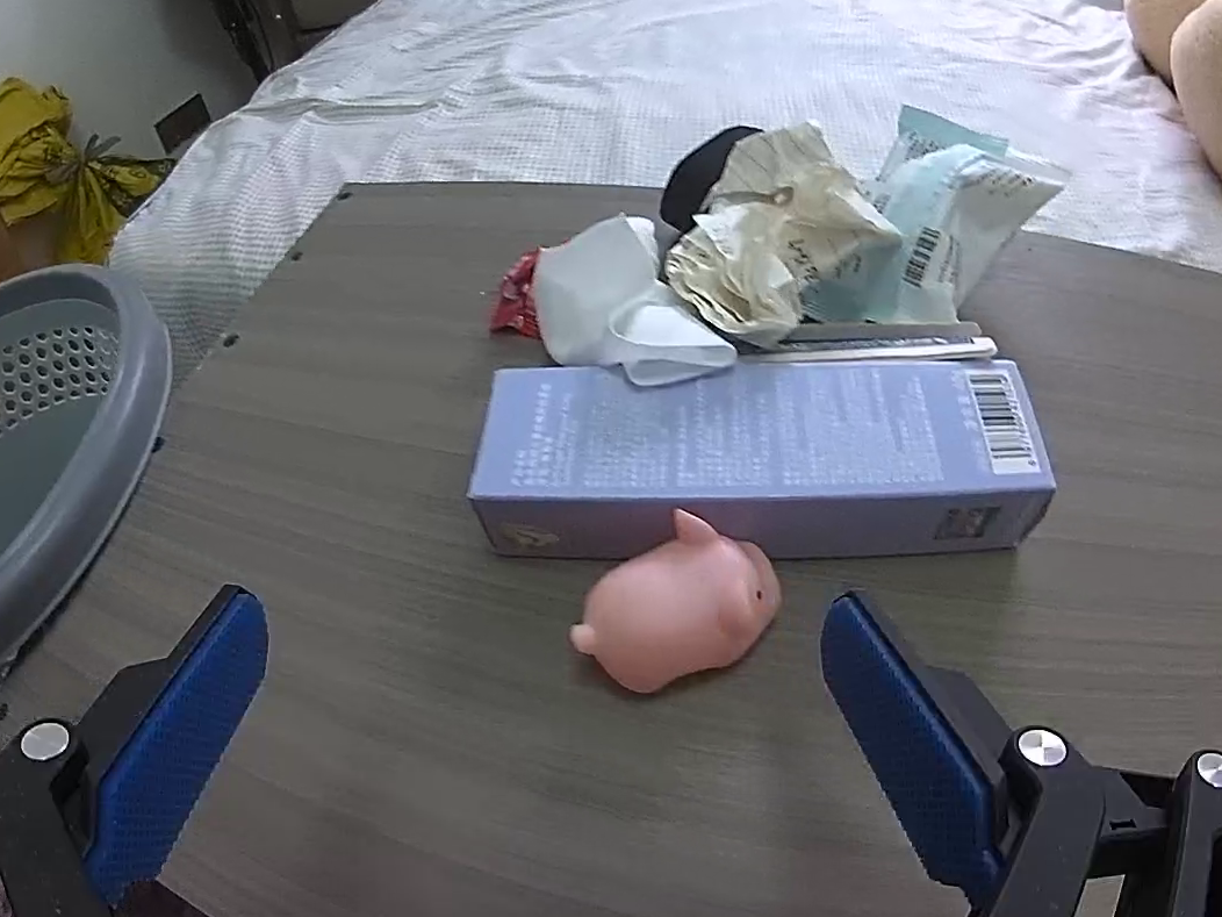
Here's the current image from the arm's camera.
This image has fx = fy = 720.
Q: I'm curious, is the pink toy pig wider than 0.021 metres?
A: Yes.
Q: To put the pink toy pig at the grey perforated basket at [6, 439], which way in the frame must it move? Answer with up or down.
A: up
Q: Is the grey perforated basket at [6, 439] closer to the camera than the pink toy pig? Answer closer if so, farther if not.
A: farther
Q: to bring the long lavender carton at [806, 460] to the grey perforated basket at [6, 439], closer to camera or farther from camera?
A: farther
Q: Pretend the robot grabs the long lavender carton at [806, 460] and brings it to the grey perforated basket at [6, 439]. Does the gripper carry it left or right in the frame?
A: left
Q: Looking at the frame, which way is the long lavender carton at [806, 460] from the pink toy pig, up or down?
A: up
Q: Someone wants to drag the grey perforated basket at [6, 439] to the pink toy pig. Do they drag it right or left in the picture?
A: right
